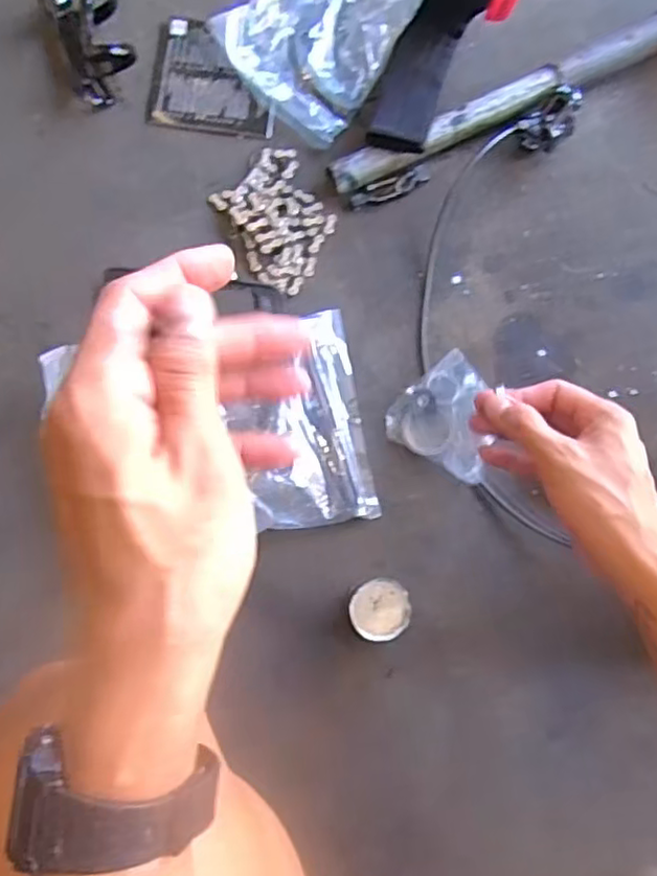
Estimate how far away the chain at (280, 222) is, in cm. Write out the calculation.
Opposite edges: (249, 169), (313, 275)
Real span ≈ 12.6 cm
Apparent span = √((313 − 249)² + (275 − 169)²) = 124 px
Focal length ≈ 680 px
Distance from the camera = focal length × real span ÷ apparent span = 680 × 12.6 ÷ 124 = 69.1 cm
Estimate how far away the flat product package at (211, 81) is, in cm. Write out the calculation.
Opposite edges: (145, 117), (273, 117)
Real span ≈ 13.5 cm
Apparent span = 273 − 145 = 128 px
Distance from the camera = focal length × real span ÷ apparent span = 680 × 13.5 ÷ 128 = 71.7 cm
